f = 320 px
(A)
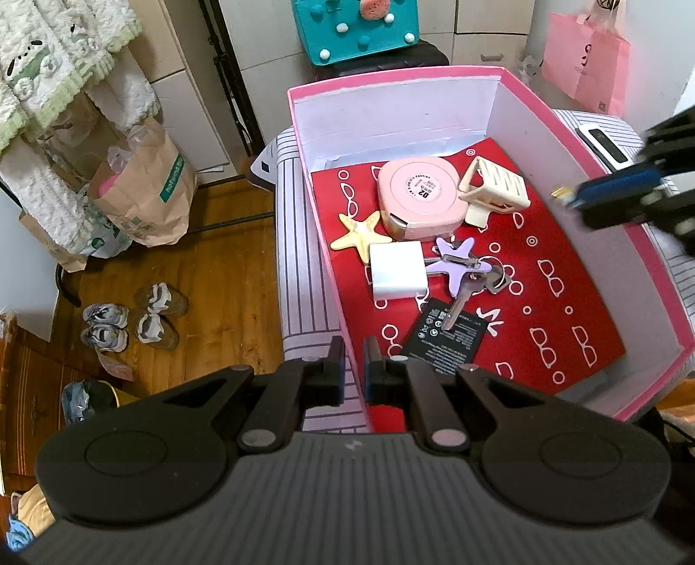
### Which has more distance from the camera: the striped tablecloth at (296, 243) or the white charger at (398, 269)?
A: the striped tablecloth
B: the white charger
A

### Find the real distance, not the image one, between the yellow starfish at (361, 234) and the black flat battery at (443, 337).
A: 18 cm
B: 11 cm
B

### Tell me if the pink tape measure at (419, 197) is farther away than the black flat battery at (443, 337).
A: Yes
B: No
A

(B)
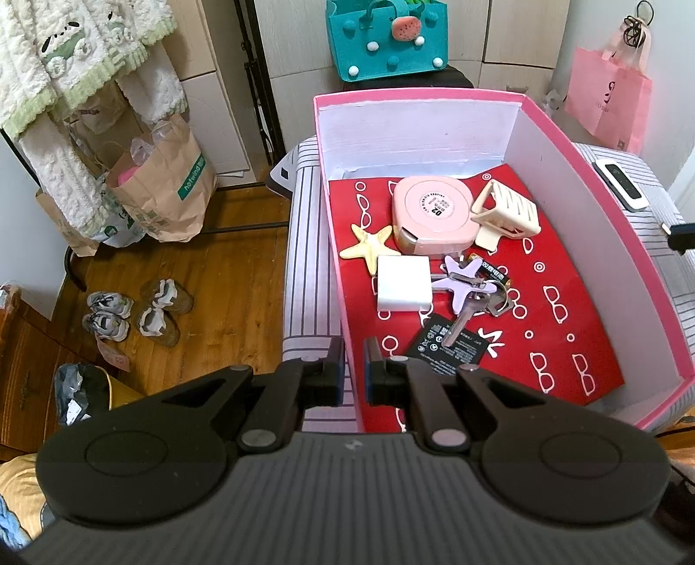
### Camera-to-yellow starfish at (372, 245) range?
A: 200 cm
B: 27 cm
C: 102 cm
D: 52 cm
B

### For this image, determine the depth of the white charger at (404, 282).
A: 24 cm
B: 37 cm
A

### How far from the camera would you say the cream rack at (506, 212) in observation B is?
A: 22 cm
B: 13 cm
A

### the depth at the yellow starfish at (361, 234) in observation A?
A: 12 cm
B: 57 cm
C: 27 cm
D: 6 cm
C

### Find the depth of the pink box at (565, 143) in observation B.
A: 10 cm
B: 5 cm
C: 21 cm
C

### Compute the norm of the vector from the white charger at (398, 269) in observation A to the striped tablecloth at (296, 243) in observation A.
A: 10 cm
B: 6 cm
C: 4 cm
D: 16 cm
A

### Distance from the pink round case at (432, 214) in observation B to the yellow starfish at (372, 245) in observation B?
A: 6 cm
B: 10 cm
A

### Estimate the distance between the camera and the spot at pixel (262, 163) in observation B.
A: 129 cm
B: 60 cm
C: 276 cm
A

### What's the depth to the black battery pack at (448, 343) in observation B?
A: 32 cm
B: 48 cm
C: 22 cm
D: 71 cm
C

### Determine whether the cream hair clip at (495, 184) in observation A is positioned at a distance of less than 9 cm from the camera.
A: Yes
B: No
B

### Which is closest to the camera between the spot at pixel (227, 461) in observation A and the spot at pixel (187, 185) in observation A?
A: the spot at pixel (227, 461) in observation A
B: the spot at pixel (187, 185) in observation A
A

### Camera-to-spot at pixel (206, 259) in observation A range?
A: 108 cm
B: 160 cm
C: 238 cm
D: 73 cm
A

